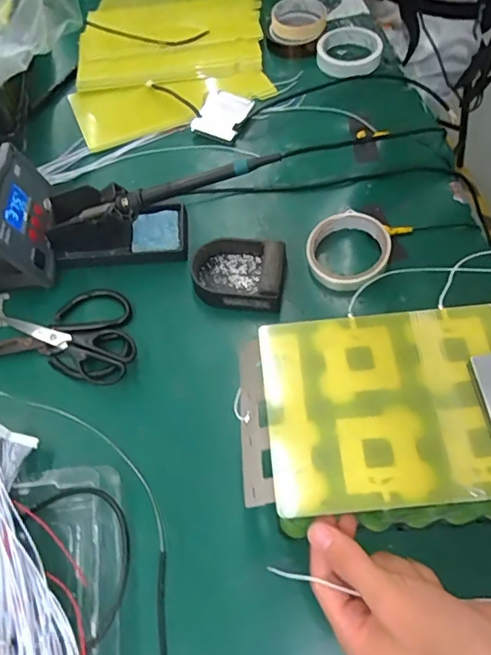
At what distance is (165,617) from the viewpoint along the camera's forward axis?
41.5 centimetres

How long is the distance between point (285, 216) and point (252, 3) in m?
0.46

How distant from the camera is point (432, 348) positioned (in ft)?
1.20

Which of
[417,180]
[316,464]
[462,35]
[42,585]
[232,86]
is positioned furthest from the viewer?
[462,35]

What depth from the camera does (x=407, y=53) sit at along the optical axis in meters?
0.99

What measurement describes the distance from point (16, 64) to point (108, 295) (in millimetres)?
309

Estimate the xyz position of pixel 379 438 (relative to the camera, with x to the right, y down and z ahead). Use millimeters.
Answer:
(89, 74, 338)

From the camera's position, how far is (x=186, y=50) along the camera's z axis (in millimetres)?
768

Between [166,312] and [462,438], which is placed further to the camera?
[166,312]

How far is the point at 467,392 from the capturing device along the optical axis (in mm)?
349

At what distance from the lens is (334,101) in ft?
2.27

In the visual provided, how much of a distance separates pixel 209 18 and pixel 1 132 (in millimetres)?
390

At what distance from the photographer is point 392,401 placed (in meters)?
0.35

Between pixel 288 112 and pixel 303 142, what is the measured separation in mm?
62

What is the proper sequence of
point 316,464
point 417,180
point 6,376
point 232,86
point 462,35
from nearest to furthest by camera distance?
1. point 316,464
2. point 6,376
3. point 417,180
4. point 232,86
5. point 462,35

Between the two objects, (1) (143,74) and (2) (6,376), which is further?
(1) (143,74)

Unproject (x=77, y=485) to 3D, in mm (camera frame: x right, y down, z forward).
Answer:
(-145, 136, 438)

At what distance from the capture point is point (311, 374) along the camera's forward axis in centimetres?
36.3

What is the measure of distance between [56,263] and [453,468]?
462 mm

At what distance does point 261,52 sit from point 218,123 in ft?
0.55

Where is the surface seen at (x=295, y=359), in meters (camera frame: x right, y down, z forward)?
(0.036, 0.023, 0.365)

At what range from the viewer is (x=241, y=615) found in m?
0.42

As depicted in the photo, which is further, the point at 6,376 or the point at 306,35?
the point at 306,35
